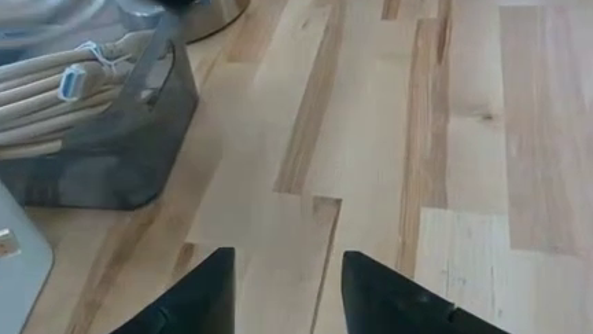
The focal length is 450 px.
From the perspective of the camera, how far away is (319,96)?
328 millimetres

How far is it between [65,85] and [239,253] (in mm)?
129

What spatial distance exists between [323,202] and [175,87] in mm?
130

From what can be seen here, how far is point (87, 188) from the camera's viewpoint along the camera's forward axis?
0.275 metres

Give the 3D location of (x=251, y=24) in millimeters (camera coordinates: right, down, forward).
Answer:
(-42, -129, 407)

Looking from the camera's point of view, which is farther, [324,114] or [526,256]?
[324,114]

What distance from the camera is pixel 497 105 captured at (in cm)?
29.7

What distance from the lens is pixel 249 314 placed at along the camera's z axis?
0.226m

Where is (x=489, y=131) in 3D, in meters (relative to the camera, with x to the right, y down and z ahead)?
(0.115, -0.021, 0.284)

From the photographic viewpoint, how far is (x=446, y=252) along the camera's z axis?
235 mm

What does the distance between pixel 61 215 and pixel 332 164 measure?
18.8 centimetres

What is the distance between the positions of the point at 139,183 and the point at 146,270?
0.184 feet

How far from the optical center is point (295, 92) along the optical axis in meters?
0.334

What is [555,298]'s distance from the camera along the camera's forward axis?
8.38 inches

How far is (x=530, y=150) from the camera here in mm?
270

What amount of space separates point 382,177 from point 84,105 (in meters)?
0.175

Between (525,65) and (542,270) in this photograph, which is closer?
(542,270)

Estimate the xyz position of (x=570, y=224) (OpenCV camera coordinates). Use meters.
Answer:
(0.136, 0.029, 0.236)

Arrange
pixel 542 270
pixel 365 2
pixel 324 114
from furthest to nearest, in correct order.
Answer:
1. pixel 365 2
2. pixel 324 114
3. pixel 542 270

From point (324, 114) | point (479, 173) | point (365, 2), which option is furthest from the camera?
point (365, 2)

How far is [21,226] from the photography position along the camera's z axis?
0.236 m

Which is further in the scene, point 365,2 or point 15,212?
point 365,2

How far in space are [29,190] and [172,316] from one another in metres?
0.270
